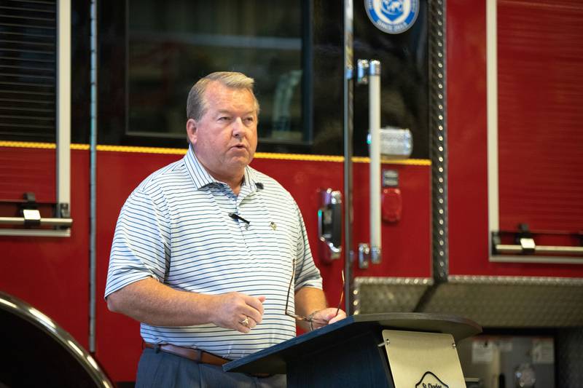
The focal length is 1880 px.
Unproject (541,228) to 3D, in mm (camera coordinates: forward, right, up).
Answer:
(7361, 977, -137)

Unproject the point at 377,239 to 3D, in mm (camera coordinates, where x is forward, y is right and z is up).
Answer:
(6824, 311, -167)

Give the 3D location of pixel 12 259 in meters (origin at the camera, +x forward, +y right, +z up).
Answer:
(6.04, -0.89, -0.21)

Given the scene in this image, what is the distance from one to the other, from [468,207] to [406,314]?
3.13 metres

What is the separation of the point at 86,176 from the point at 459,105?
1.69 meters

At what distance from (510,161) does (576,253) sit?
1.50 ft

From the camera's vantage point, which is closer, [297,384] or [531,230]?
[297,384]

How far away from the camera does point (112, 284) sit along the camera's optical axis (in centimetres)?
505

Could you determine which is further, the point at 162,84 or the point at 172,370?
the point at 162,84

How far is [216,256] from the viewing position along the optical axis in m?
5.27

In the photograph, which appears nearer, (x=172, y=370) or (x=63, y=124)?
(x=172, y=370)

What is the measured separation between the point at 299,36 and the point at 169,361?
6.79 feet

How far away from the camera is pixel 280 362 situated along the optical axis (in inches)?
184

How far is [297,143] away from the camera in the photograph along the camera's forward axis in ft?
22.5

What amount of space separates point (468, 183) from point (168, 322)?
2.52 metres

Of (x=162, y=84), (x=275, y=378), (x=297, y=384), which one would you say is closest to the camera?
(x=297, y=384)

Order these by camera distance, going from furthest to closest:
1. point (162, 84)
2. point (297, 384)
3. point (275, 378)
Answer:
point (162, 84) → point (275, 378) → point (297, 384)

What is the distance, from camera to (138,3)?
6.52 m

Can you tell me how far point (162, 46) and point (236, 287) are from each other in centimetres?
152

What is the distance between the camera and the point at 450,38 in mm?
7309

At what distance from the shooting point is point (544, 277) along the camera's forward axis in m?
7.34

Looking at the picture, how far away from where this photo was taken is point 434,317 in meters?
4.23

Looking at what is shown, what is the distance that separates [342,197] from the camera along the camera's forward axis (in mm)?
6884
